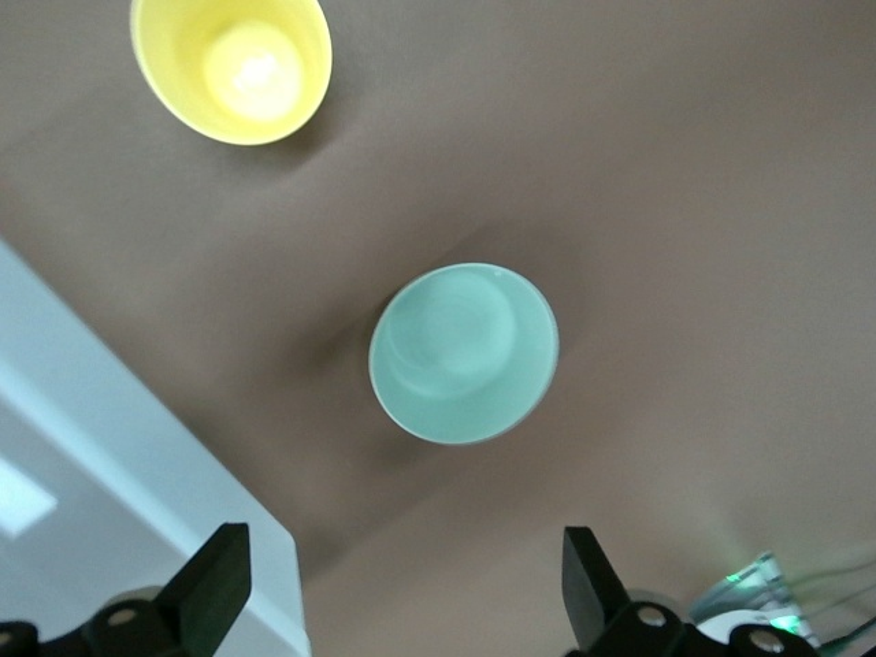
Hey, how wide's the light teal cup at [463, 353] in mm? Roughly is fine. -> 123 millimetres.
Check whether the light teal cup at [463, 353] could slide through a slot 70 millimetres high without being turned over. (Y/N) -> Y.
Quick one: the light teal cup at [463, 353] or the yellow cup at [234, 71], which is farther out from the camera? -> The light teal cup.
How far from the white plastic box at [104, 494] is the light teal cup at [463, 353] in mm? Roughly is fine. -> 245 millimetres.
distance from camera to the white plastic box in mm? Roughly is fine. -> 329 millimetres.
